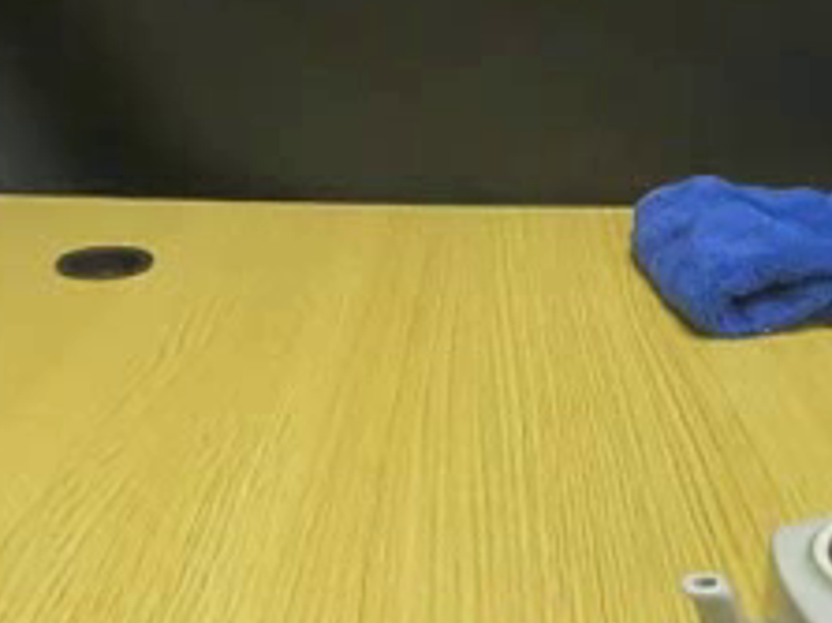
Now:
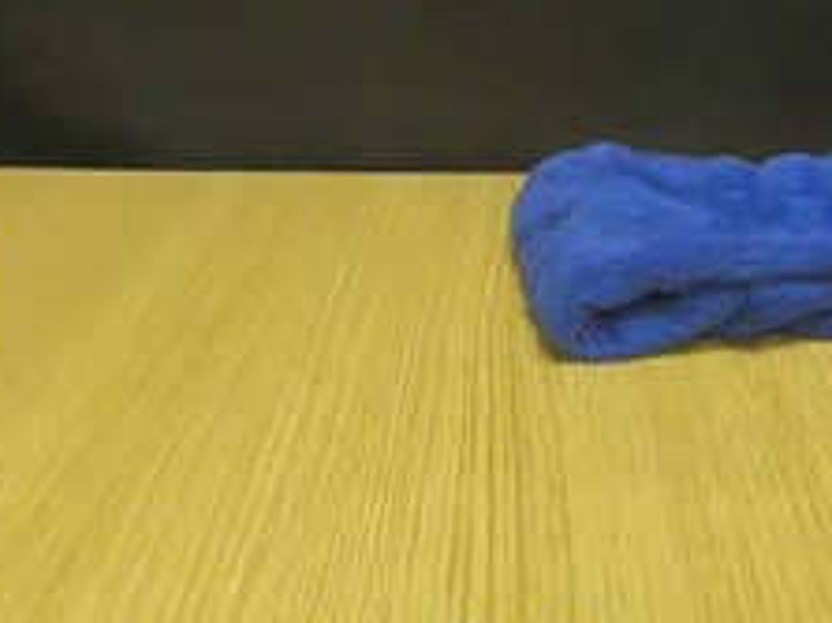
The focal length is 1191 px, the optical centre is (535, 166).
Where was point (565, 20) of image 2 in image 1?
[658, 75]
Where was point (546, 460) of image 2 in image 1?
[715, 418]
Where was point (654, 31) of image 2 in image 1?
[731, 85]
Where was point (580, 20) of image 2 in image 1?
[670, 75]
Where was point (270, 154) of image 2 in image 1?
[399, 187]
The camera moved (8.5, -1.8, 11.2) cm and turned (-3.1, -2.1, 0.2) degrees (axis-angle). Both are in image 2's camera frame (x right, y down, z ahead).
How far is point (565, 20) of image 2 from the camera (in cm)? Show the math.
Match in image 1: (658, 75)
Lens distortion: too large to triangulate
Estimated depth ≈ 59.8 cm
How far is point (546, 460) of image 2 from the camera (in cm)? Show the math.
Match in image 1: (715, 418)
Lens distortion: too large to triangulate
Estimated depth ≈ 34.4 cm
